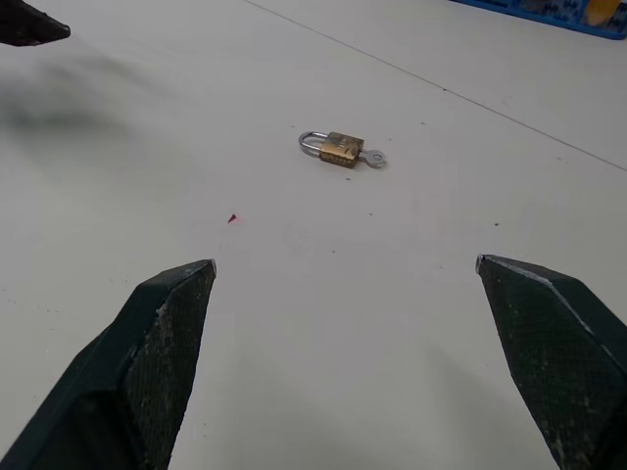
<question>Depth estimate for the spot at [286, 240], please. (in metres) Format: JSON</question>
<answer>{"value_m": 0.194}</answer>
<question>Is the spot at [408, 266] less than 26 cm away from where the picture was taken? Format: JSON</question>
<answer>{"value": true}</answer>
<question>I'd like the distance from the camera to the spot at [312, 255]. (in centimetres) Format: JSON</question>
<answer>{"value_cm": 18.8}</answer>
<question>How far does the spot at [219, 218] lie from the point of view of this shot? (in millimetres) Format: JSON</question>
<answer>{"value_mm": 201}</answer>
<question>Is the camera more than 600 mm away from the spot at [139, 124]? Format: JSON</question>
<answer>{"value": false}</answer>
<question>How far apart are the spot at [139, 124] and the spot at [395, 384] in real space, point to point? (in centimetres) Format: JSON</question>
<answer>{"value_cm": 22.7}</answer>
